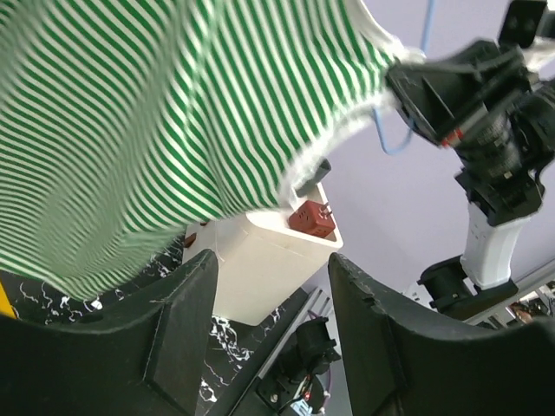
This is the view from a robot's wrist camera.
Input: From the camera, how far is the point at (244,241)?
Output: Approx. 22.4 inches
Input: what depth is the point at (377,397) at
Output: Approx. 3.2 inches
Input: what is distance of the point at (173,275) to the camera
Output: Approx. 4.2 inches
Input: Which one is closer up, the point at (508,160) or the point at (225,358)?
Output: The point at (508,160)
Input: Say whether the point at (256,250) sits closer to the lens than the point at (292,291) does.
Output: Yes
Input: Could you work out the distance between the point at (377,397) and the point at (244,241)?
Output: Approx. 19.4 inches
